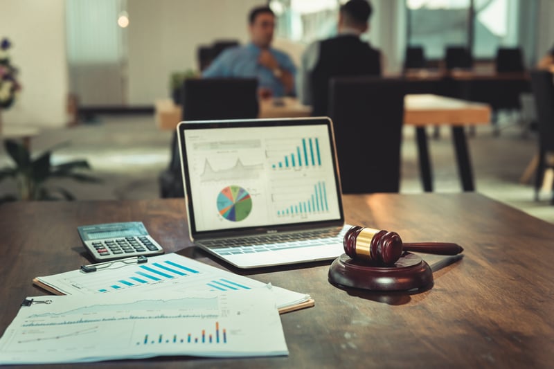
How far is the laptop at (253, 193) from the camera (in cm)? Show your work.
Endpoints: (183, 190), (341, 190)
Actual size ≈ 27.2 cm
Apparent size = 341 − 183 = 158 px
Focal length ≈ 690 px
Depth = focal length × actual size ÷ apparent size = 690 × 27.2 ÷ 158 = 118.8 cm
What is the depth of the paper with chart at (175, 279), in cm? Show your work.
Endpoints: (34, 278), (314, 300)
Actual size ≈ 36.3 cm
Apparent size = √((314 − 34)² + (300 − 278)²) = 281 px
Depth = focal length × actual size ÷ apparent size = 690 × 36.3 ÷ 281 = 89.1 cm
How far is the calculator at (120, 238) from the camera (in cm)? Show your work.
Endpoints: (77, 228), (163, 252)
Actual size ≈ 14.1 cm
Apparent size = √((163 − 77)² + (252 − 228)²) = 89 px
Depth = focal length × actual size ÷ apparent size = 690 × 14.1 ÷ 89 = 109.3 cm
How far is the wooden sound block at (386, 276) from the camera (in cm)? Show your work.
Endpoints: (328, 273), (432, 271)
Actual size ≈ 13.2 cm
Apparent size = √((432 − 328)² + (273 − 271)²) = 104 px
Depth = focal length × actual size ÷ apparent size = 690 × 13.2 ÷ 104 = 87.6 cm
